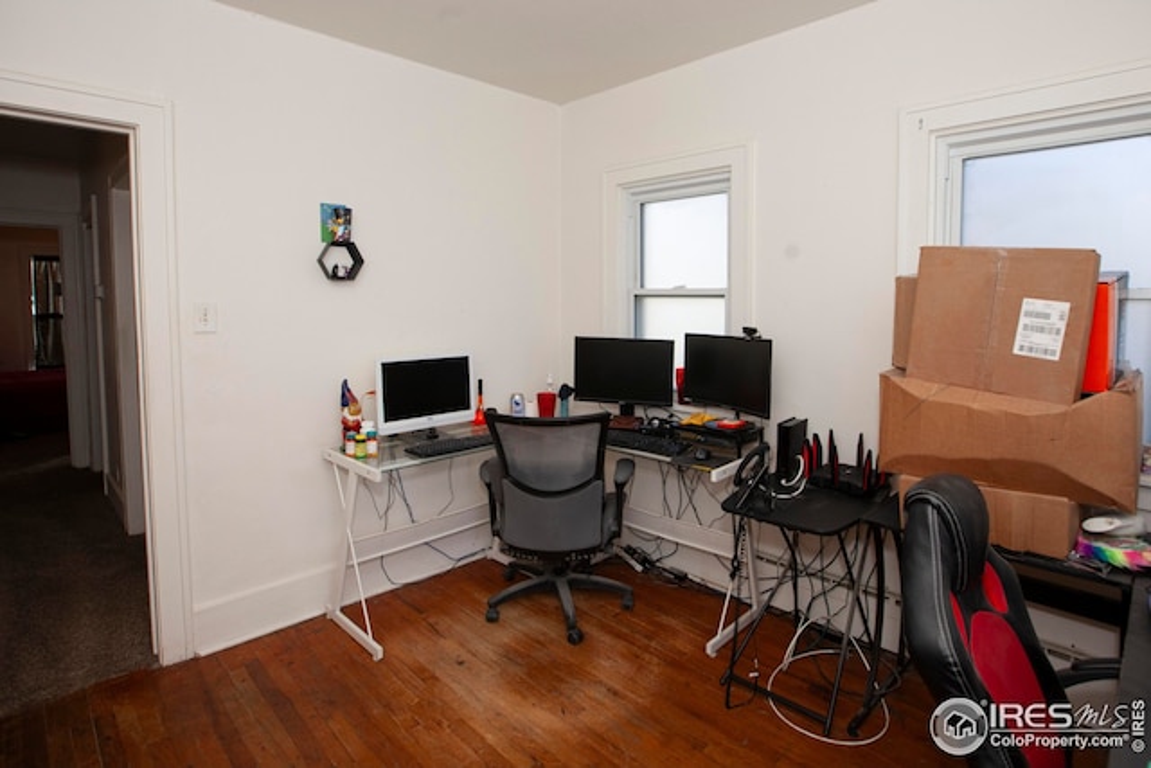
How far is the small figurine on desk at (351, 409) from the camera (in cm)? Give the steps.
Opposite edges: (347, 379), (351, 432)
Real size ≈ 23.7 cm
Size in the image = √((351 − 347)² + (432 − 379)²) = 53 px
Focal length ≈ 670 px
Distance = focal length × real size / size in the image = 670 × 23.7 / 53 = 299.6 cm
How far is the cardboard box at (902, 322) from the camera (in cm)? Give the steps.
Opposite edges: (906, 275), (899, 369)
Real size ≈ 32.9 cm
Size in the image = √((906 − 899)² + (369 − 275)²) = 94 px
Distance = focal length × real size / size in the image = 670 × 32.9 / 94 = 234.5 cm
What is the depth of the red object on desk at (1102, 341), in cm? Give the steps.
Opposite edges: (1117, 271), (1099, 393)
Real size ≈ 35.1 cm
Size in the image = √((1117 − 1099)² + (393 − 271)²) = 123 px
Distance = focal length × real size / size in the image = 670 × 35.1 / 123 = 191.2 cm
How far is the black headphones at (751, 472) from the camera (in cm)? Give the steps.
Opposite edges: (767, 443), (736, 509)
Real size ≈ 28.7 cm
Size in the image = √((767 − 736)² + (509 − 443)²) = 73 px
Distance = focal length × real size / size in the image = 670 × 28.7 / 73 = 263.4 cm
